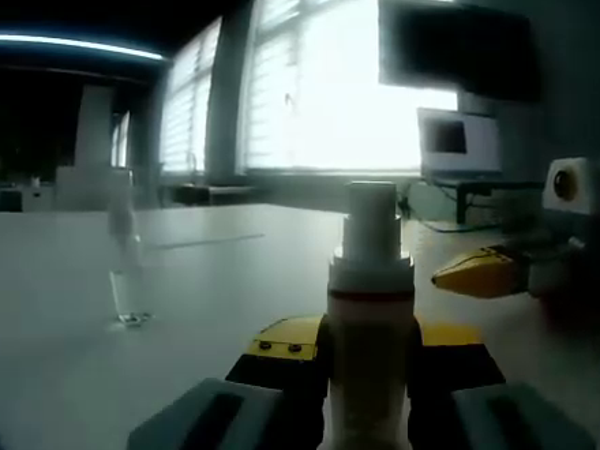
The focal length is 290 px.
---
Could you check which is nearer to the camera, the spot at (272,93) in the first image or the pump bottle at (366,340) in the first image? the pump bottle at (366,340) in the first image
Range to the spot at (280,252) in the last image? 469 mm
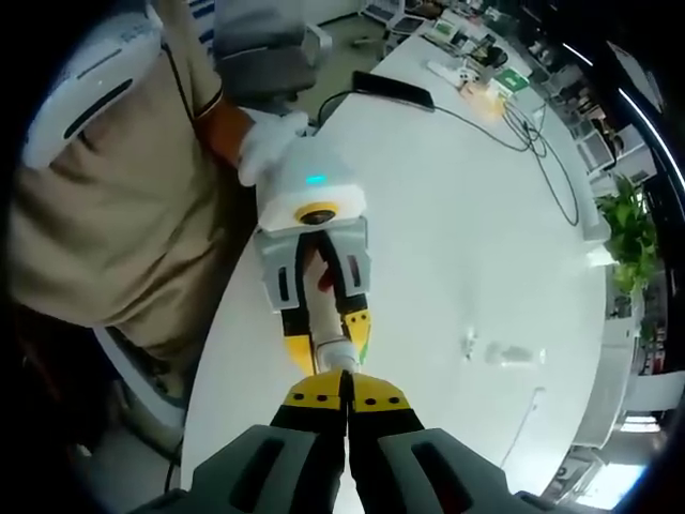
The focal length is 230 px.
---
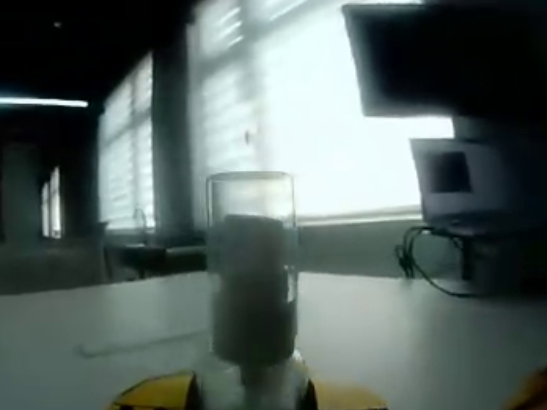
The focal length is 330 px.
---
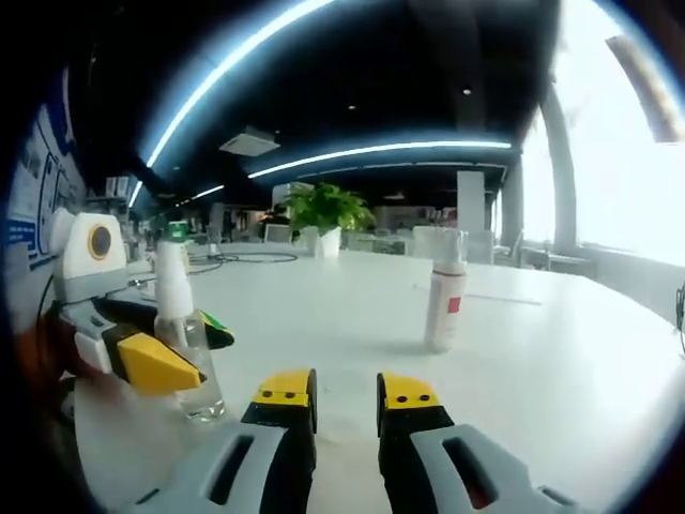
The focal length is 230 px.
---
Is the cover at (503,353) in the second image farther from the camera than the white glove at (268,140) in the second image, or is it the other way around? the cover
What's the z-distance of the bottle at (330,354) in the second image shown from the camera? 143 mm
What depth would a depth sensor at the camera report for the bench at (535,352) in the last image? 175 mm
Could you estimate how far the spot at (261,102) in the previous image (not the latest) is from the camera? 1739 mm
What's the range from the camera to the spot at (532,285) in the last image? 483 mm
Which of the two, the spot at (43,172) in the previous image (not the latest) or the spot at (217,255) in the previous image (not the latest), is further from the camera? the spot at (43,172) in the previous image (not the latest)
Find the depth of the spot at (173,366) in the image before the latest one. 348 mm
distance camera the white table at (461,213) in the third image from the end 309 mm
